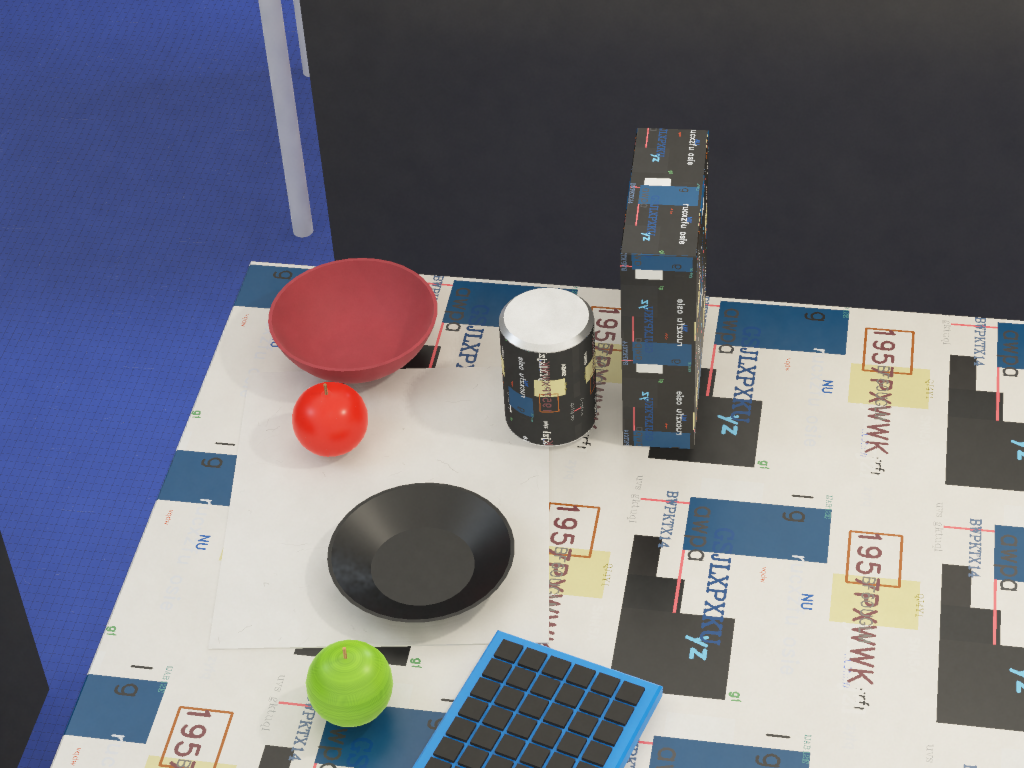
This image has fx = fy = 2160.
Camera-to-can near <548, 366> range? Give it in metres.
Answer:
1.7
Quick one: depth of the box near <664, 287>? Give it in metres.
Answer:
1.6
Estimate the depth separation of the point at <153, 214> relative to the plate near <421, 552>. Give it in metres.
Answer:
1.4
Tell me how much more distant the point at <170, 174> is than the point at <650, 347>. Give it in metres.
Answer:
1.5
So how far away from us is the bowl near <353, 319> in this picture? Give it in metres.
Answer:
1.8
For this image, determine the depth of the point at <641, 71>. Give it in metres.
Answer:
2.0
